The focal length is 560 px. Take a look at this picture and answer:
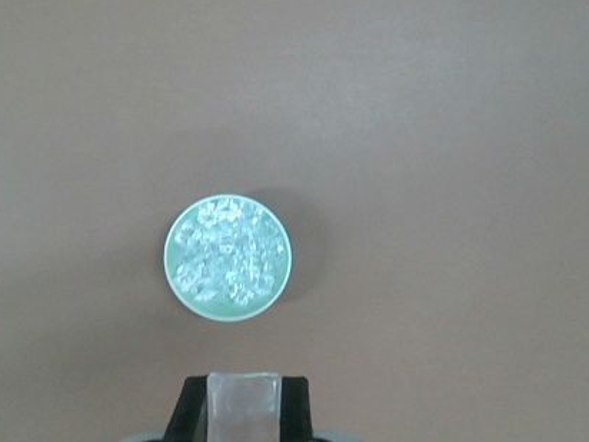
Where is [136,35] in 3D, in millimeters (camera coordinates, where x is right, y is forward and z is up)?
(-175, 603, 207)

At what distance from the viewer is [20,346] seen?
643 mm

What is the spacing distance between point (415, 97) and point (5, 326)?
54.2 centimetres

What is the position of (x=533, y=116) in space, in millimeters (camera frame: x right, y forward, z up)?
(270, 625, 118)

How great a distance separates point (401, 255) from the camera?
641 millimetres

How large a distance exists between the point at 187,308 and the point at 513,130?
423 mm

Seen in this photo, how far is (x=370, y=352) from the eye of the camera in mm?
654

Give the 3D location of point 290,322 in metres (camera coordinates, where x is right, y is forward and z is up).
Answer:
(-0.004, 0.647, -0.118)

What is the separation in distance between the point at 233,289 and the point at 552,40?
1.473ft

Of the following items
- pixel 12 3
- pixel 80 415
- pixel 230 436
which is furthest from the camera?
pixel 80 415

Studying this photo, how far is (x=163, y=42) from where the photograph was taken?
1.984 ft

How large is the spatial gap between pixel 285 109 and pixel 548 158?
304mm

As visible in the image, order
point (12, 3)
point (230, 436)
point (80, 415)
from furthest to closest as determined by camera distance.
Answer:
1. point (80, 415)
2. point (12, 3)
3. point (230, 436)

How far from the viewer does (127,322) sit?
0.643 metres

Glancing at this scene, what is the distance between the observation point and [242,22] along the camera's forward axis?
23.79 inches

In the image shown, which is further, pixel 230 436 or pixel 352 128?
pixel 352 128

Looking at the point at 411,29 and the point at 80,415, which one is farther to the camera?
the point at 80,415

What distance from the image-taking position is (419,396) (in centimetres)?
66.2

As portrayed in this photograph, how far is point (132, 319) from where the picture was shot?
0.642 meters

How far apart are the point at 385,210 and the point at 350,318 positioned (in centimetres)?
13.1

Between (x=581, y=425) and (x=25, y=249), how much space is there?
0.688 m

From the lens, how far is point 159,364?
0.649 meters
